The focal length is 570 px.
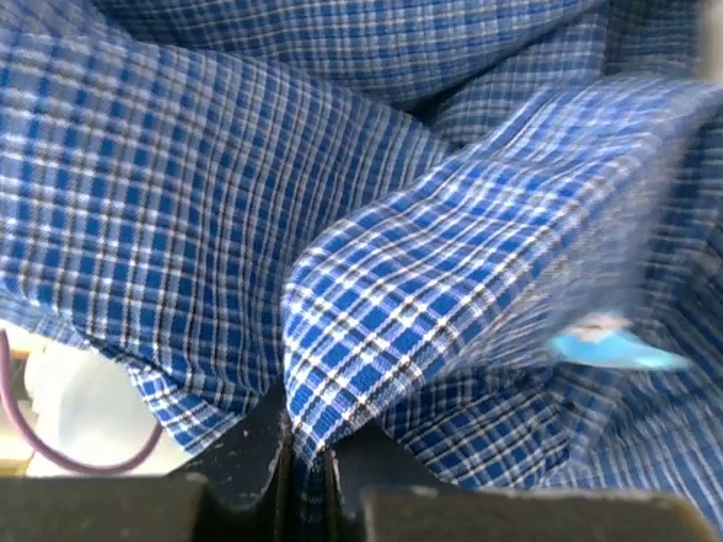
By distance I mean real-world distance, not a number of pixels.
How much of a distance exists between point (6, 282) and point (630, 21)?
239mm

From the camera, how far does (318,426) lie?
0.09m

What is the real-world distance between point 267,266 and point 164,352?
4.0cm

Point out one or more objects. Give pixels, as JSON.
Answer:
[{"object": "shirt", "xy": [224, 188]}]

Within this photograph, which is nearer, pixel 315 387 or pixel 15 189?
pixel 315 387

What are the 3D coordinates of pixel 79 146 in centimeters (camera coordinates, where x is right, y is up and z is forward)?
(-6.4, 2.8, 12.6)

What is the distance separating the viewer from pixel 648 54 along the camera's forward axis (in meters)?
0.23

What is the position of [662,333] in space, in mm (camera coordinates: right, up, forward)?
(93, -20, 181)

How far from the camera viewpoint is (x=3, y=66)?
119 mm

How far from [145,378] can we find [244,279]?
0.04m

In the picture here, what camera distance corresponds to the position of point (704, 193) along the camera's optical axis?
0.17m

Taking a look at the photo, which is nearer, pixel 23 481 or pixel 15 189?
pixel 23 481

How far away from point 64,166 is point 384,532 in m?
0.12

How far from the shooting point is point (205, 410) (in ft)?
0.45

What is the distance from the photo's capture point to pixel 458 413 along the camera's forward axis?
0.465 feet

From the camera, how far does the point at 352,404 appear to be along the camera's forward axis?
94 millimetres

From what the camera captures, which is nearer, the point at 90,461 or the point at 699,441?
the point at 699,441

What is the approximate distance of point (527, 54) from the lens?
0.22 metres
